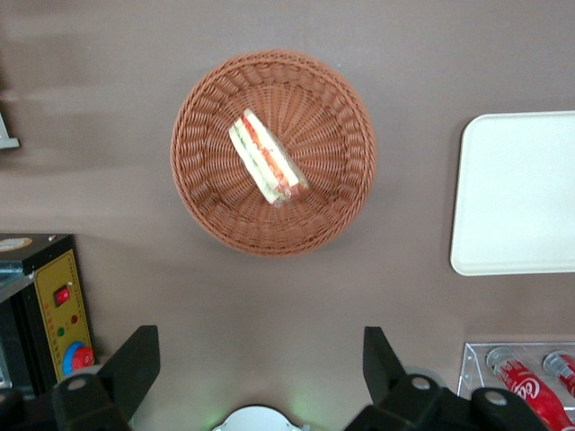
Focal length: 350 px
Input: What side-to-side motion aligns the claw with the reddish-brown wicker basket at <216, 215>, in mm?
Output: left by 101
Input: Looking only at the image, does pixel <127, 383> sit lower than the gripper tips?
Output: yes
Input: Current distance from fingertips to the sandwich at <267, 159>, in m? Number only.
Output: 0.319
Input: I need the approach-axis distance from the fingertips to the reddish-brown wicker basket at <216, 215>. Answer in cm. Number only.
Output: 38.6
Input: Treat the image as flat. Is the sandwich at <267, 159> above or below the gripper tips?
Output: above
